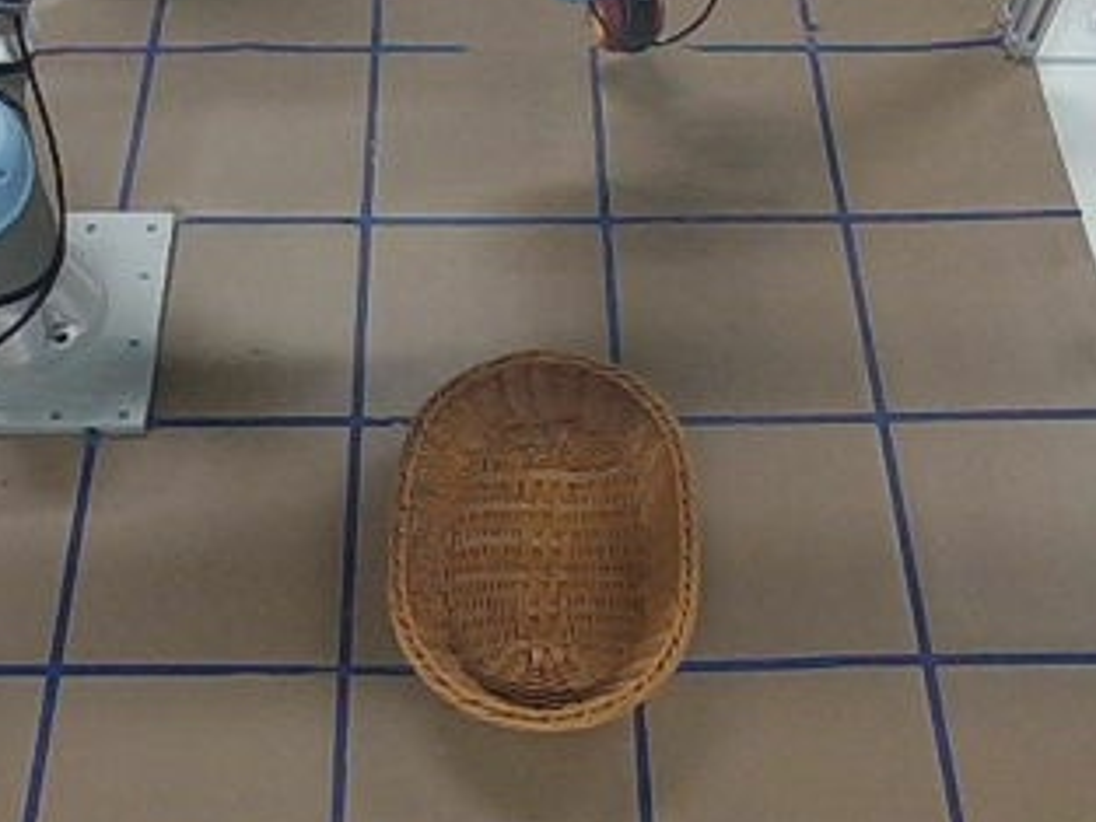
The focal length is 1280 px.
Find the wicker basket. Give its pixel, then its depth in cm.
(548, 547), 109.2 cm
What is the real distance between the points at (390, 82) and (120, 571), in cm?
62.2
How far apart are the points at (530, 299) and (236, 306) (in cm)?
28.5
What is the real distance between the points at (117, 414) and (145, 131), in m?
0.358
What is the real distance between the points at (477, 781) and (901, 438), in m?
0.496
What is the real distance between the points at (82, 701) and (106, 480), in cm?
20.6
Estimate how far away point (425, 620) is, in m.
1.019
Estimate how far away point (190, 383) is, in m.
1.205
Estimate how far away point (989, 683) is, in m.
1.049
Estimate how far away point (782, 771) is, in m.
1.015
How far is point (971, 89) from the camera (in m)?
1.384
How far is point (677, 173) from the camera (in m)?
1.328
